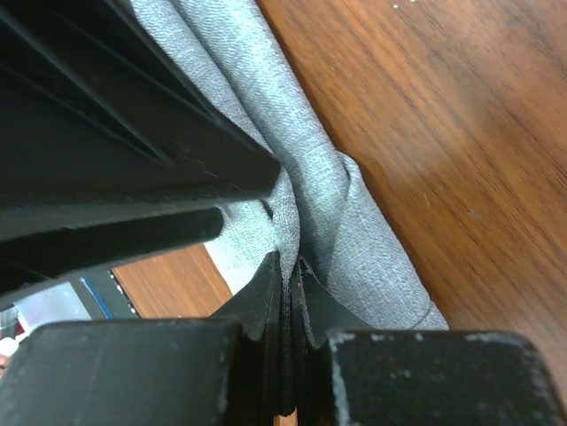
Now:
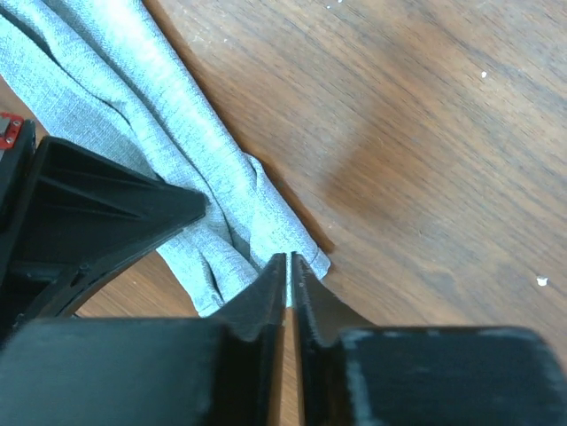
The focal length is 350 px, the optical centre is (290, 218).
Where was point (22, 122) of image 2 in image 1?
moved
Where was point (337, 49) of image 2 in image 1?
[396, 66]
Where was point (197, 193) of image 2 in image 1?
moved
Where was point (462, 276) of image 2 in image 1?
hidden
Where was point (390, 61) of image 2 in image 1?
[464, 98]
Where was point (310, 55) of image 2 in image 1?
[360, 67]
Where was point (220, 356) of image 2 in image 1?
on the gripper
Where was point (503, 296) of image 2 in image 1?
out of view
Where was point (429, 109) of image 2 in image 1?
[505, 178]
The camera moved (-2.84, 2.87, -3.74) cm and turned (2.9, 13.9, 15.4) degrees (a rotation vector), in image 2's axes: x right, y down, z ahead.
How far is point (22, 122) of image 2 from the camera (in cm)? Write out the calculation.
In image 1: it moved, so can't triangulate
Depth ≈ 14.2 cm
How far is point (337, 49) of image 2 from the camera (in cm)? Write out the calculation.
In image 1: (396, 66)
Lens distortion: small
Corrected for the turn = (396, 66) rotated by (-2.9, -13.9, -15.4) degrees = (269, 80)
Shift in x = 269 − 337 = -68 px
Pixels from centre = 269 − 290 = -21 px
Depth = (focal length × move right − pixels from centre × move ahead) / shift = (350 × (-2.84) − (-21) × (-3.74)) / (-68) = (-994 − 78.54) / (-68) = -1072.54 / (-68) = 15.8 cm
